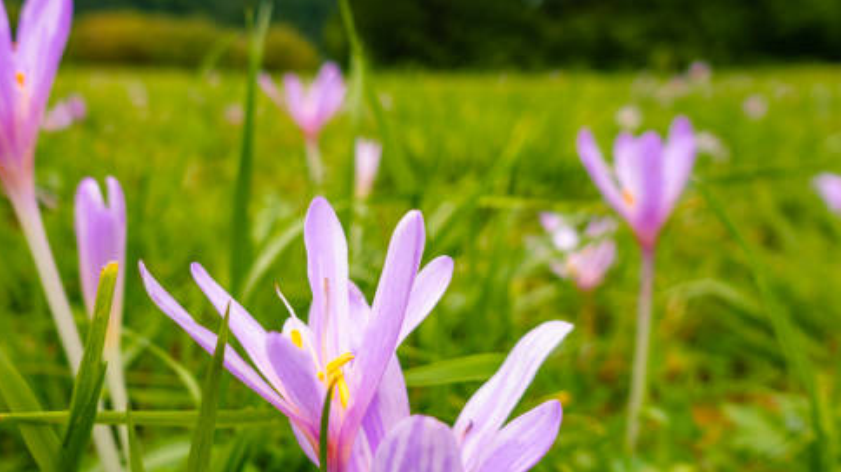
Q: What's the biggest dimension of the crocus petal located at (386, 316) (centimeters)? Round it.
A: 5 centimeters.
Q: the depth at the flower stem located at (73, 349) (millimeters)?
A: 191 millimeters.
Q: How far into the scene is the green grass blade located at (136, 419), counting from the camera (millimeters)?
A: 159 millimeters.
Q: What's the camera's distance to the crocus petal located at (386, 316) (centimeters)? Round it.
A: 13 centimeters.
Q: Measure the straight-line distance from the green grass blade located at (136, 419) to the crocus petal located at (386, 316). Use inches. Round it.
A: 3 inches.
